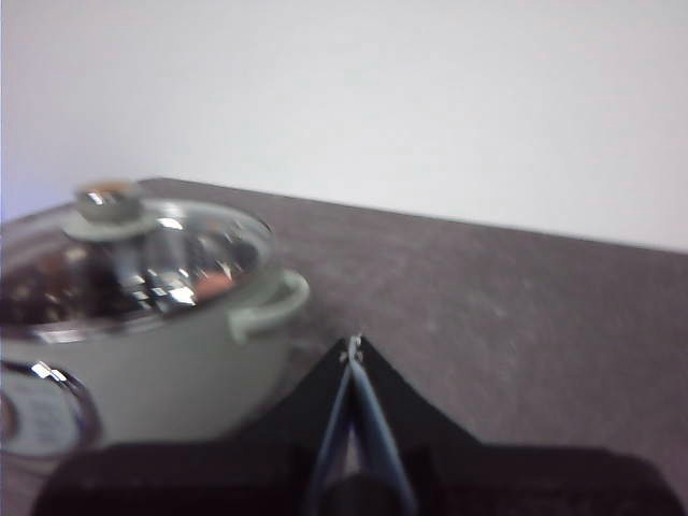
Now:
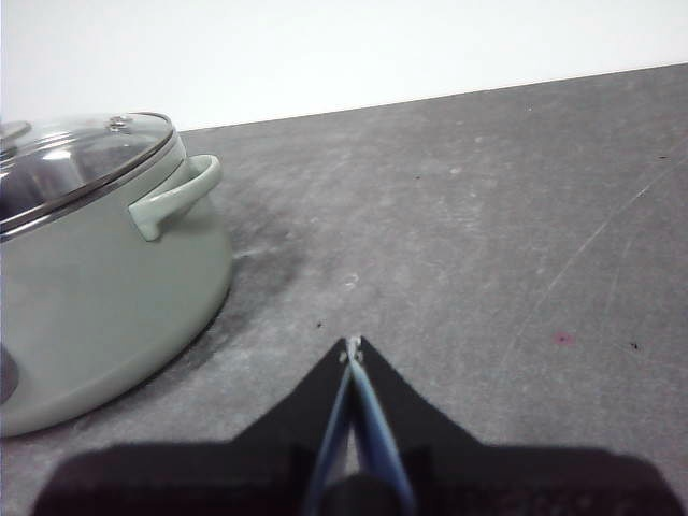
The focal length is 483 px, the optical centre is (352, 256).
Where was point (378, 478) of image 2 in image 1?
on the gripper
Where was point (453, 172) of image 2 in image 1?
[497, 313]
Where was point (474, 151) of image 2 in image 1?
[521, 296]
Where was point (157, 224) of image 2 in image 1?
[250, 335]
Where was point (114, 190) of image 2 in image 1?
[220, 303]
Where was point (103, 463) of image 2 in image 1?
on the gripper
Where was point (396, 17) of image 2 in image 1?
[474, 150]
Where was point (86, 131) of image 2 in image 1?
[199, 219]
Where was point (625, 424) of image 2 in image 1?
out of view
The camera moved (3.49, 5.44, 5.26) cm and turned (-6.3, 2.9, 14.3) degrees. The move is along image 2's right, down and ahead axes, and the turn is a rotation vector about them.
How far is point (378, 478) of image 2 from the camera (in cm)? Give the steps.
Match in image 1: it moves with the camera, so can't triangulate
Estimated depth ≈ 9.3 cm
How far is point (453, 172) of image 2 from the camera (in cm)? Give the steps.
Match in image 1: (497, 313)
Lens distortion: small
Without the rotation = (497, 313) rotated by (6.3, -2.9, -14.3) degrees = (473, 226)
Shift in y = 226 - 172 = 54 px
Pixels from centre = 226 - 256 = -30 px
Depth = (focal length · move down - pixels from centre · move ahead) / shift = (483 · 5.44 - (-30) · 5.26) / 54 = (2627.52 - (-157.8)) / 54 = 2785.32 / 54 = 51.6 cm
